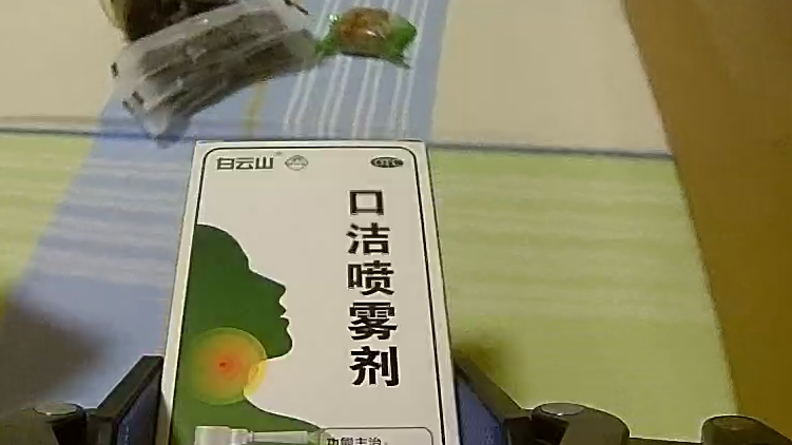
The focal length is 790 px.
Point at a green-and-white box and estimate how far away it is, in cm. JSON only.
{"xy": [310, 432], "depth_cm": 12.3}
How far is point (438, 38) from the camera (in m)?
0.358
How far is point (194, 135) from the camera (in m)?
0.333
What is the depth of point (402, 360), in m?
0.132
